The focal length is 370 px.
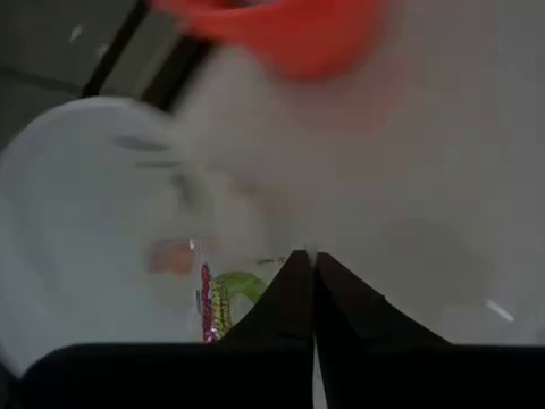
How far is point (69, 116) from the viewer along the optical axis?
0.19 metres

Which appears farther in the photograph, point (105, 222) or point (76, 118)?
point (105, 222)

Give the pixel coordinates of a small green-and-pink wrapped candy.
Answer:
(220, 298)

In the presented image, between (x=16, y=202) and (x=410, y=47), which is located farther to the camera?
(x=410, y=47)

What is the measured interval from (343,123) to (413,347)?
0.22m

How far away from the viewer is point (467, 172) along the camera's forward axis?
22.8 cm

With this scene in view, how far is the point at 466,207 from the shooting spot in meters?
0.23

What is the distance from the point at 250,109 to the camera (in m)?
0.28

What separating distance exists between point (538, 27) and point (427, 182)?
115mm

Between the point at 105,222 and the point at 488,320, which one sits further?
the point at 105,222

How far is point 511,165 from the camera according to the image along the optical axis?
22.0cm

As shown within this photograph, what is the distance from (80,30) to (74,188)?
5.247 ft

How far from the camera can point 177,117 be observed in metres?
0.31

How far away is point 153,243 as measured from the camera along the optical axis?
0.958 ft

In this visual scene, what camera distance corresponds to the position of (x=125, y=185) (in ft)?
0.86

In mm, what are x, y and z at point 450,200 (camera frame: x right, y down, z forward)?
(113, -3, 230)

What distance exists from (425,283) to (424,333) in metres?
0.19

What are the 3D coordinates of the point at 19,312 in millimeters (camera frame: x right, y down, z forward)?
(-140, 60, 206)
